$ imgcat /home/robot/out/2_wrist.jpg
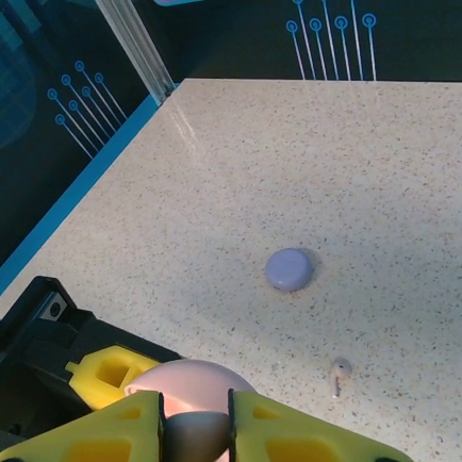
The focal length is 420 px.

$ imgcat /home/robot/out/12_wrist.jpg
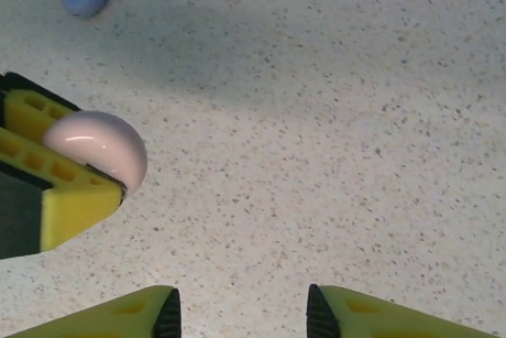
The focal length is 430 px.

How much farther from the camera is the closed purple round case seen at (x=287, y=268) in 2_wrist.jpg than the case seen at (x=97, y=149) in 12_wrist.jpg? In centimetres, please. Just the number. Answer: 25.1
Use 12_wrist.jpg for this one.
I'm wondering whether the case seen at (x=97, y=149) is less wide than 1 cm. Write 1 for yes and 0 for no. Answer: 0
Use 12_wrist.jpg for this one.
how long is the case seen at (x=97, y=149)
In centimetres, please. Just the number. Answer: 4.2
